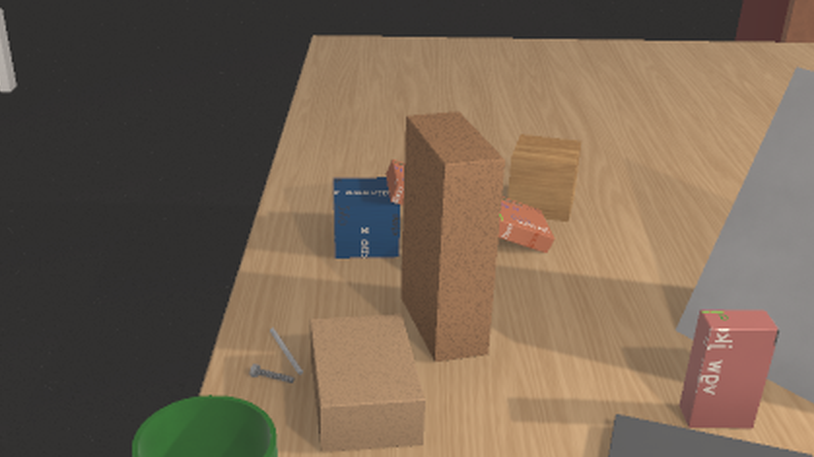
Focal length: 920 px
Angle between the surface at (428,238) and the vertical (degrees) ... 0
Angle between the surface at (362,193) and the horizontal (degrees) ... 0
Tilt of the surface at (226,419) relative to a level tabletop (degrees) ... 90
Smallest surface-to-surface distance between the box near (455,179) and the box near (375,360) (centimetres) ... 2.3
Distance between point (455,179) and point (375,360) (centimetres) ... 13.4
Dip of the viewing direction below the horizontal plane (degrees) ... 28
